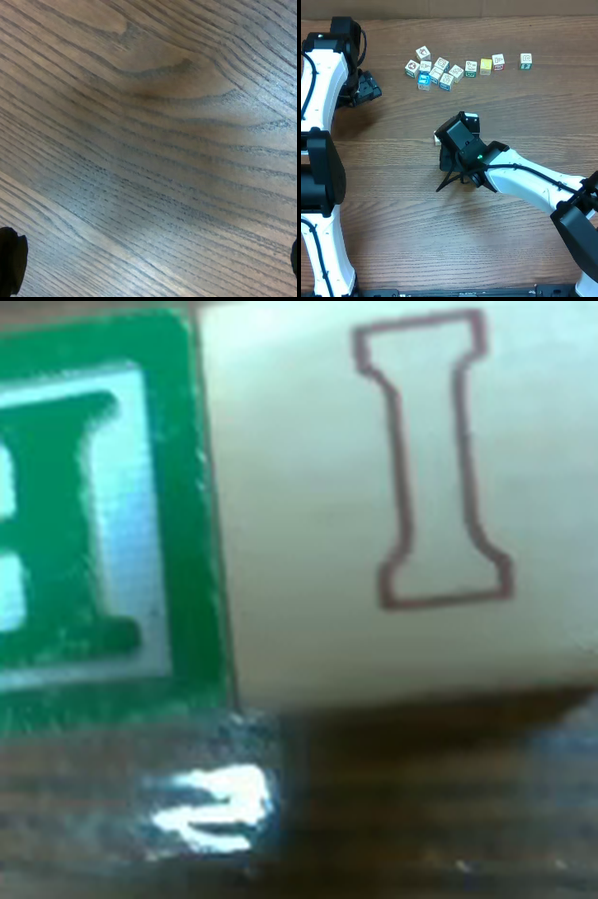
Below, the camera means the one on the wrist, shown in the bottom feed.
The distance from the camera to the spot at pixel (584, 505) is 8.9 centimetres.
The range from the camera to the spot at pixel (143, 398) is 9.1 centimetres.
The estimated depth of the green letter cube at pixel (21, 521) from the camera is 9.0 centimetres.
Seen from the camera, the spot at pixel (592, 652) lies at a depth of 8.9 centimetres.
